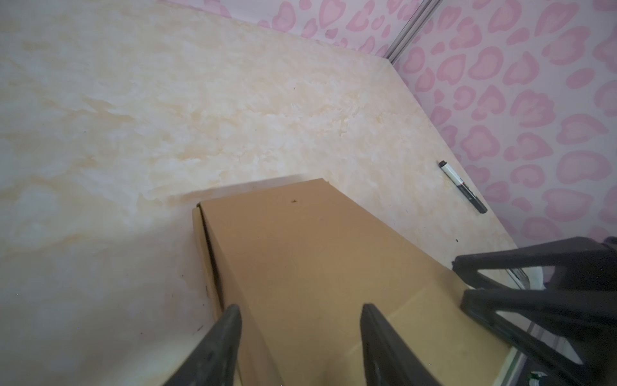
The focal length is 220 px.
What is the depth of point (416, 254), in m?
0.173
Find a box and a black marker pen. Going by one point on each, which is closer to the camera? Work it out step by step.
Box: at (303, 258), depth ≈ 15.4 cm
Black marker pen: at (448, 170), depth ≈ 51.3 cm
Compare the depths: 15.4 < 51.3
Closer to the camera: box
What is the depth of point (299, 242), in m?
0.168
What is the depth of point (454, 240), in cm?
41.6
